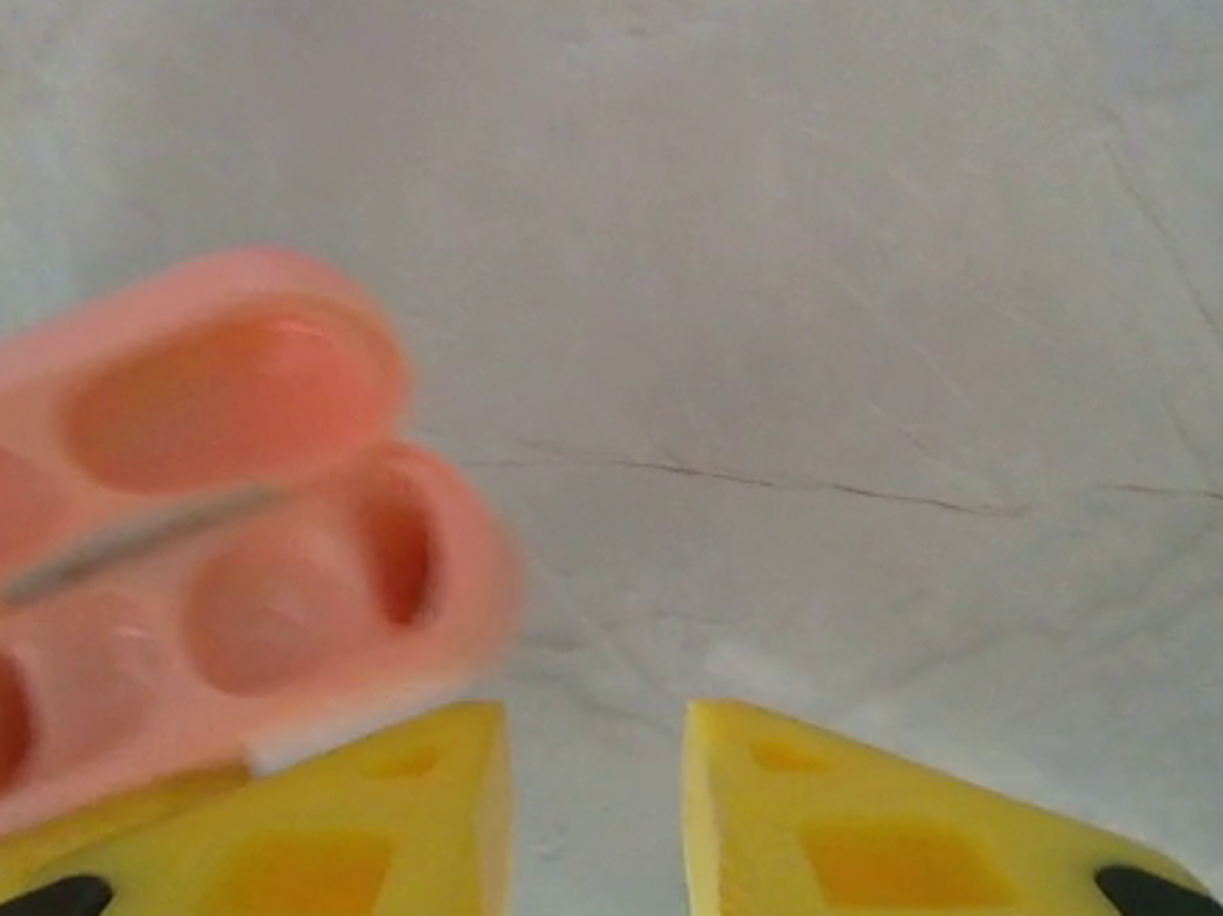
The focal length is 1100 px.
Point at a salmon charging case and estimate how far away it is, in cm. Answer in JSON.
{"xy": [152, 543], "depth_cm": 9.9}
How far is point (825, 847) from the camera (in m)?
0.069
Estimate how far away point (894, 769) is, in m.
0.076
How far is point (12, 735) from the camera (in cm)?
10.2
